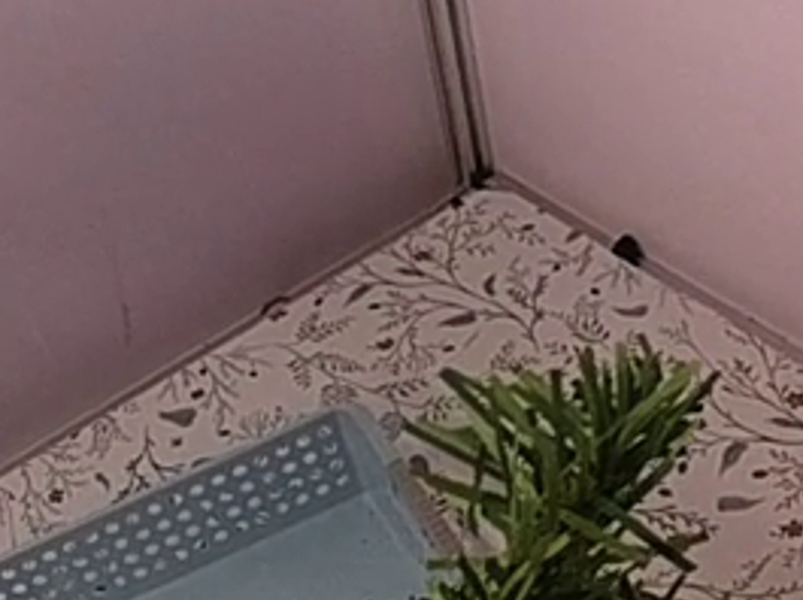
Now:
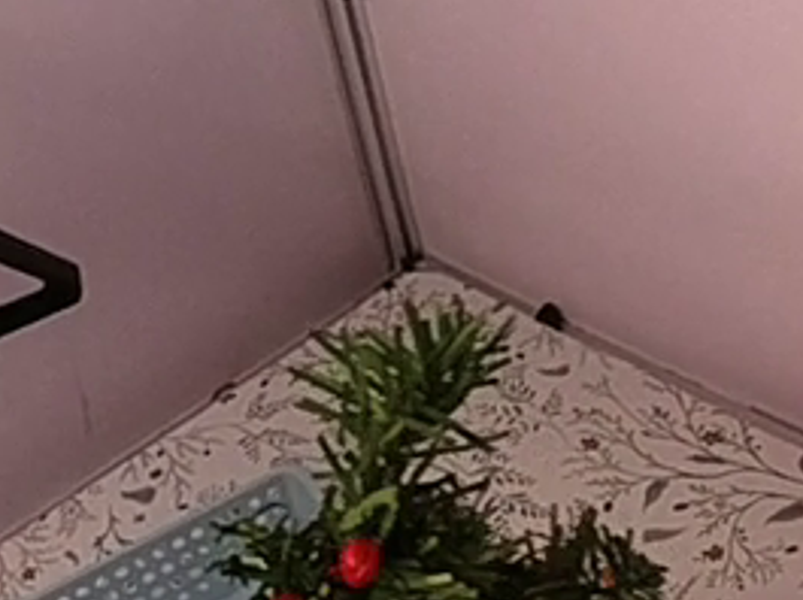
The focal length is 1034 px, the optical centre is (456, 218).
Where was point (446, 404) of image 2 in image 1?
[626, 496]
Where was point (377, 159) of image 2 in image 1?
[452, 67]
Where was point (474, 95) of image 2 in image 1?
[565, 8]
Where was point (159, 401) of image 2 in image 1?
[204, 313]
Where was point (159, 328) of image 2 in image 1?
[209, 237]
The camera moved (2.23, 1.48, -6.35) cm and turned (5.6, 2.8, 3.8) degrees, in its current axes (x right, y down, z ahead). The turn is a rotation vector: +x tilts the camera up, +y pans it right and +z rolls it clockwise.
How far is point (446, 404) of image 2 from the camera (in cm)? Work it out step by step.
In image 1: (626, 496)
Lens distortion: too large to triangulate
Estimated depth ≈ 20.0 cm
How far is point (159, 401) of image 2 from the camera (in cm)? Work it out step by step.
In image 1: (204, 313)
Lens distortion: too large to triangulate
Estimated depth ≈ 91.7 cm
